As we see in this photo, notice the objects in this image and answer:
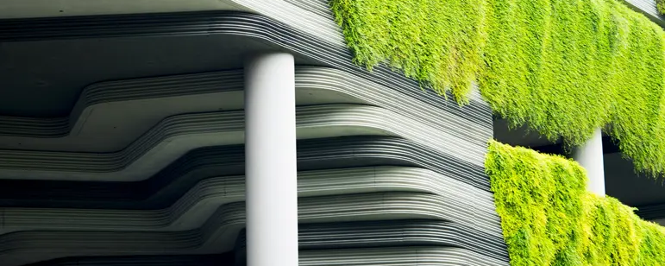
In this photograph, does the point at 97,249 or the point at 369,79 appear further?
the point at 97,249

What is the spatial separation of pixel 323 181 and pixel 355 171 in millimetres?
505

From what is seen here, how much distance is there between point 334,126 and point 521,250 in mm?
3844

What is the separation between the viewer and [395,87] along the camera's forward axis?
20565 millimetres

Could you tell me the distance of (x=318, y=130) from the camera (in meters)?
20.4

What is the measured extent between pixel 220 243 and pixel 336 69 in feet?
16.0

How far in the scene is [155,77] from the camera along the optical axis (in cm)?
2018

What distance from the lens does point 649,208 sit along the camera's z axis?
33.3 meters

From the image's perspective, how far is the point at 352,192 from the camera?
2102 centimetres

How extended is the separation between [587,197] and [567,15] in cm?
304

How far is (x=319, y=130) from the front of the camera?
802 inches

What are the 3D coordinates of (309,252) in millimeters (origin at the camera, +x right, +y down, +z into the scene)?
(-336, 1724, 21264)

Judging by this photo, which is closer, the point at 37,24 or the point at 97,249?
the point at 37,24

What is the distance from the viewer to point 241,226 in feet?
71.9

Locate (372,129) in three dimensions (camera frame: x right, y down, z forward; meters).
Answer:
(0.55, -0.05, 20.23)

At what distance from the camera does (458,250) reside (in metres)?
21.1

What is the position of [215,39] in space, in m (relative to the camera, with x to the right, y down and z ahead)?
(-1.49, -1.19, 18.66)

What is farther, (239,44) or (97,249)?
(97,249)

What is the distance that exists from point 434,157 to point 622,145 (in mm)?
6514

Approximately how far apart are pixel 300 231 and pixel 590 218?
4820 mm

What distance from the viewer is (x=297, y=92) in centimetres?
1986
